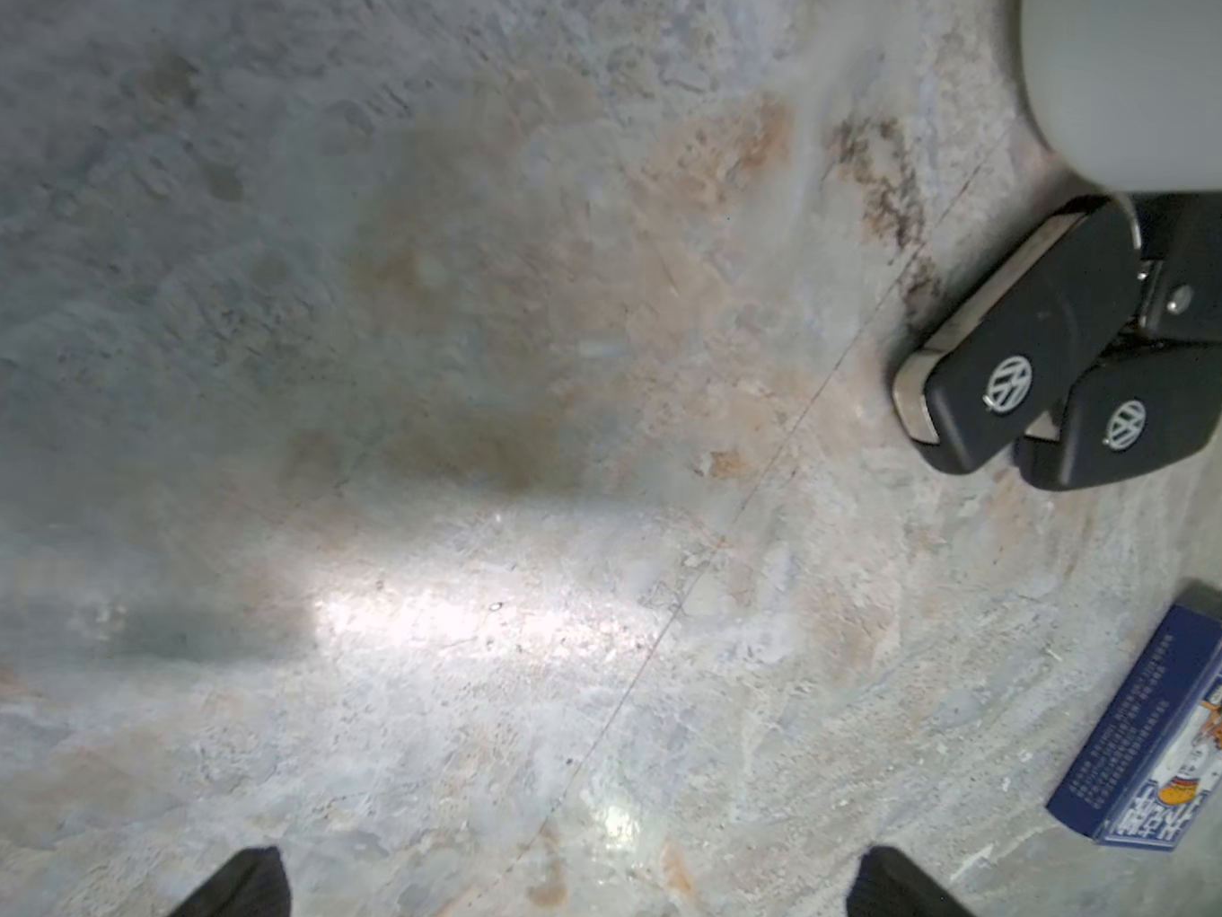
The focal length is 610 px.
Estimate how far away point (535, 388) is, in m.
0.123
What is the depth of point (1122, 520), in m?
0.198
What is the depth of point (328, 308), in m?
0.107
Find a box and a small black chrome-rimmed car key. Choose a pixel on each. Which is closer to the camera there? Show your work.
Box: at (1211, 674), depth ≈ 21.2 cm
Small black chrome-rimmed car key: at (1001, 359), depth ≈ 13.8 cm
Depths: 13.8 < 21.2
Closer: small black chrome-rimmed car key
